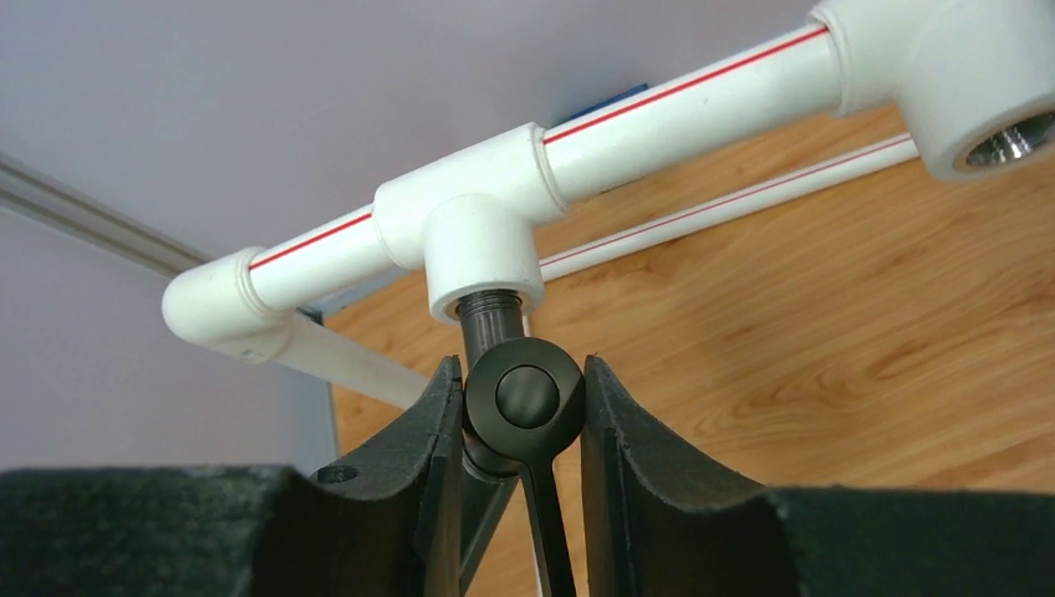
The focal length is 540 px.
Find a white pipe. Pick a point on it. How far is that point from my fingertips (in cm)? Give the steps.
Where the fingertips would meet: pixel (532, 366), depth ≈ 14.9 cm
White pipe: pixel (770, 86), depth ≈ 15.4 cm
Ahead = object depth − fingertip depth = 15.4 − 14.9 = 0.5 cm
Right of the fingertips ≈ 6.9 cm
Down from the fingertips ≈ -8.0 cm
Distance = √(ahead² + right² + down²) = √(0.5² + 6.9² + (-8.0)²) = 10.6 cm
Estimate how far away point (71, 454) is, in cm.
43.0
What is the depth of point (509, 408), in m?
0.12
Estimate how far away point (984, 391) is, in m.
0.42
